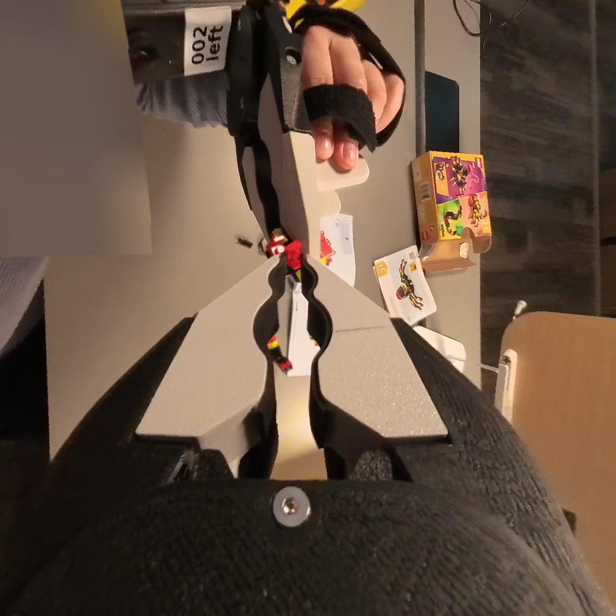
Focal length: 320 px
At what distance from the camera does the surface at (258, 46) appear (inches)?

I'd estimate 6.3 in.

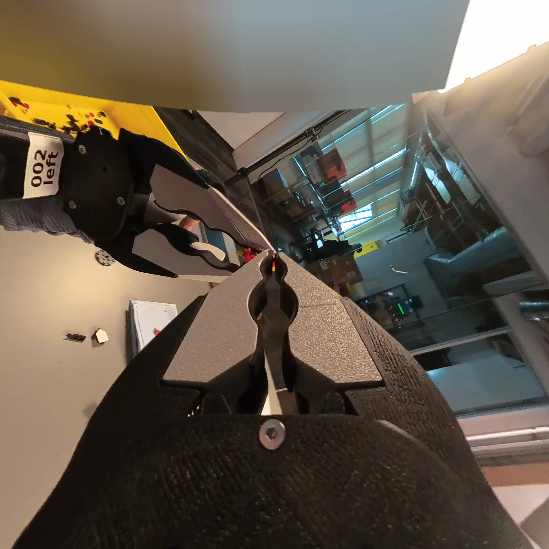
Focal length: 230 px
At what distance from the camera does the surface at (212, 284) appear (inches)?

I'd estimate 25.8 in.

